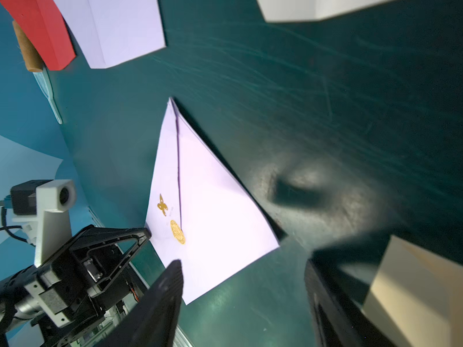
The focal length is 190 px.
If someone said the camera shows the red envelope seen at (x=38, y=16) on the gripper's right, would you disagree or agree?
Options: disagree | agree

disagree

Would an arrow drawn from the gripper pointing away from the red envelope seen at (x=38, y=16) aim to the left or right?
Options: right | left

right

